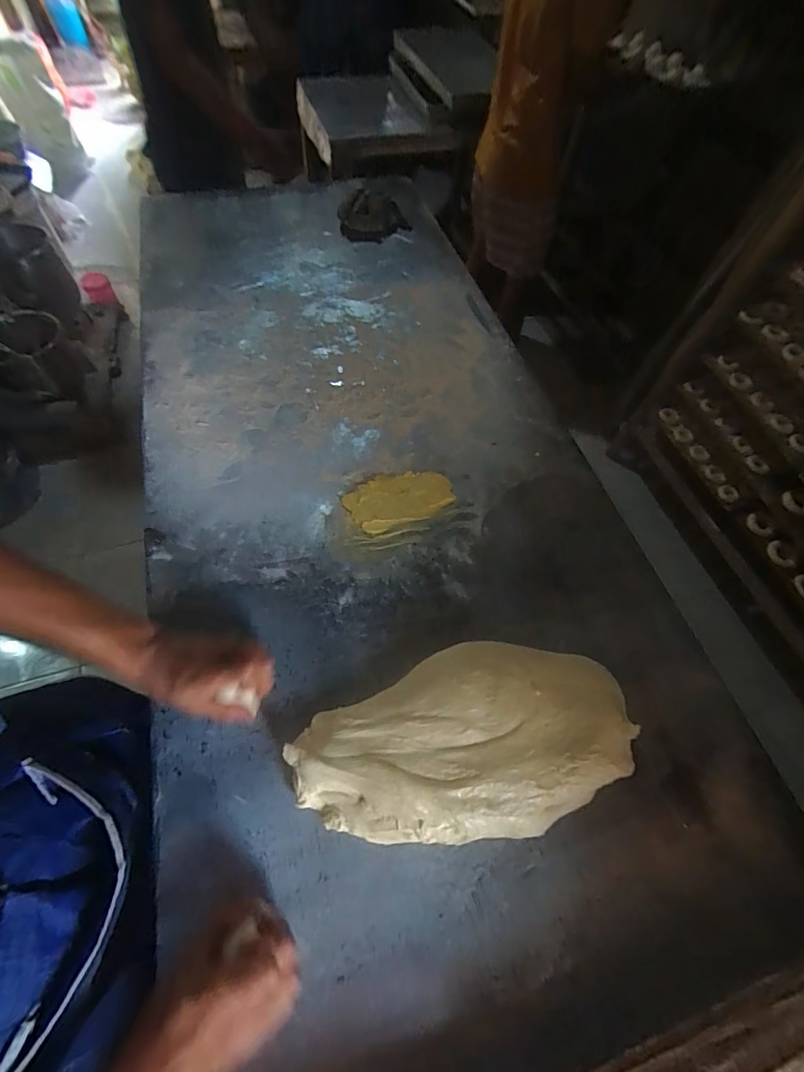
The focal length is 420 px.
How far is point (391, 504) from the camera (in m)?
0.572
